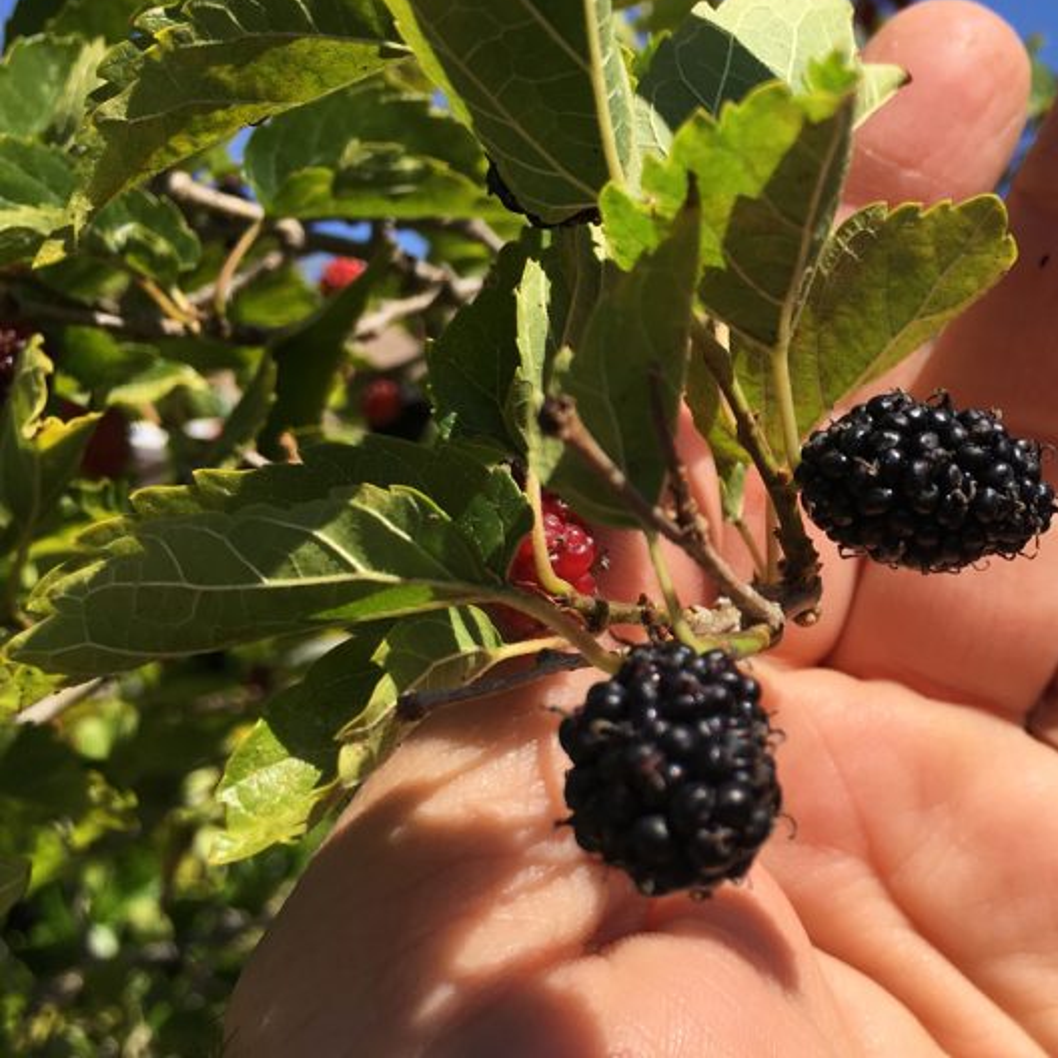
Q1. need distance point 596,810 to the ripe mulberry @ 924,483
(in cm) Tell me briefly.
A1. Approximately 4.6cm.

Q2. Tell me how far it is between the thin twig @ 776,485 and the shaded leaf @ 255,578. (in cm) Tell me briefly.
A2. Around 4.9cm, point to point.

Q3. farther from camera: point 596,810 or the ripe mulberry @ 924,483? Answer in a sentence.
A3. The ripe mulberry @ 924,483 is the more distant one.

